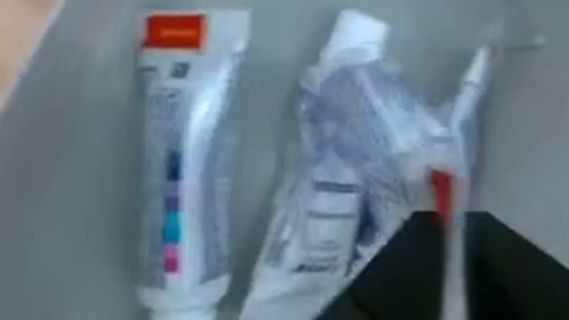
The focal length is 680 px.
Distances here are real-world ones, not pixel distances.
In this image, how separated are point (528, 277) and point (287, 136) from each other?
14.4cm

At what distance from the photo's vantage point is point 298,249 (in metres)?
0.206

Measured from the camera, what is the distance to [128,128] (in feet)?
0.667

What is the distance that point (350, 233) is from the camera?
20.6 centimetres

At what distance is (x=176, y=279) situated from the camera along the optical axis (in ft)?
0.622

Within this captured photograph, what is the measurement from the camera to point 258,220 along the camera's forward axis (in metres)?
0.217

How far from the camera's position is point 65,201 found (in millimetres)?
201

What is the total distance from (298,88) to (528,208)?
3.13 inches

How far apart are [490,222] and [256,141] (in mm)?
125

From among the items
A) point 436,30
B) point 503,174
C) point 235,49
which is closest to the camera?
point 235,49

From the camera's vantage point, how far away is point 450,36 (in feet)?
0.748

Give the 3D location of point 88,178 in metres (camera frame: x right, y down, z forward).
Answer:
(-0.054, 0.005, 0.202)

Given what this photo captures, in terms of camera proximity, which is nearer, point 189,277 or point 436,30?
point 189,277

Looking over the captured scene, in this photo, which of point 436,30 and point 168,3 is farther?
point 436,30

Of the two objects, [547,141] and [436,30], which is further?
[436,30]

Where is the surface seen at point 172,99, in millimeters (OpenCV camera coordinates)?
(-29, -16, 186)

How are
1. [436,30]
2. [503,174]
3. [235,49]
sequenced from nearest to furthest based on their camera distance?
[235,49], [503,174], [436,30]

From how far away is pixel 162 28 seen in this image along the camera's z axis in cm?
19.1

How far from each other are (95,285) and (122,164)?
0.035 metres

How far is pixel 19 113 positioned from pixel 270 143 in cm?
7.0

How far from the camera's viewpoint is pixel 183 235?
18.7 cm

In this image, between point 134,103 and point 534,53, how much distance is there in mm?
128

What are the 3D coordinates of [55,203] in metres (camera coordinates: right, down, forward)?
(-0.062, 0.012, 0.200)
